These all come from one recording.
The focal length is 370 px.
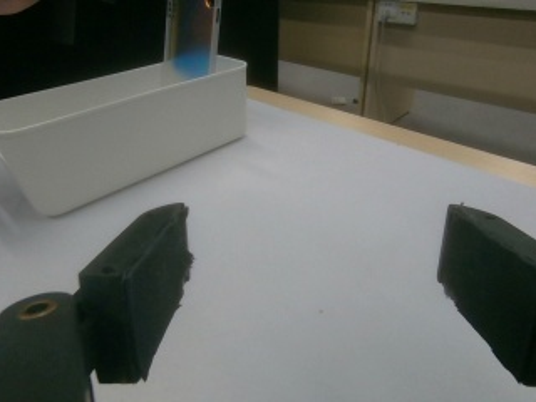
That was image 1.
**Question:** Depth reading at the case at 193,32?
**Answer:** 43 centimetres

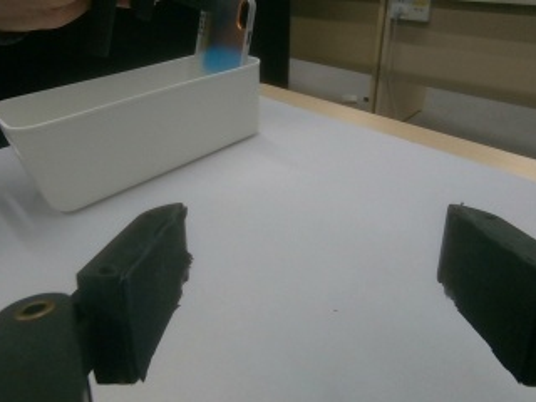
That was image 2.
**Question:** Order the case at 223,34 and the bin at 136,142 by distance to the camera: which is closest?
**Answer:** the bin

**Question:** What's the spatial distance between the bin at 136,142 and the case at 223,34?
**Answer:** 18 centimetres

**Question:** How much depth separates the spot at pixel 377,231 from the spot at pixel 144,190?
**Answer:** 7 centimetres

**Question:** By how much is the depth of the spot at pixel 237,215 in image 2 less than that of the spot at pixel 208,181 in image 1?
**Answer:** 5 centimetres

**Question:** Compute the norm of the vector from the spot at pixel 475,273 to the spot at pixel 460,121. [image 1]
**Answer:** 231 centimetres

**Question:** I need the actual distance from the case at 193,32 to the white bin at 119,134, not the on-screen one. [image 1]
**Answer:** 16 centimetres

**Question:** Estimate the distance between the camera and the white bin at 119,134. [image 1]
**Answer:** 36 centimetres

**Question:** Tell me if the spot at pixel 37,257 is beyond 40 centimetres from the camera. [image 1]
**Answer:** no

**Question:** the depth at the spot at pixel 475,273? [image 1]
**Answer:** 8 centimetres

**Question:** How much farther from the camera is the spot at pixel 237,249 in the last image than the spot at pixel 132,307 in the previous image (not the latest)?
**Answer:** 24 centimetres

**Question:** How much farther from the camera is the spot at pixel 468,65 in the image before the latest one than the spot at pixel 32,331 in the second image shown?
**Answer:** 140 centimetres

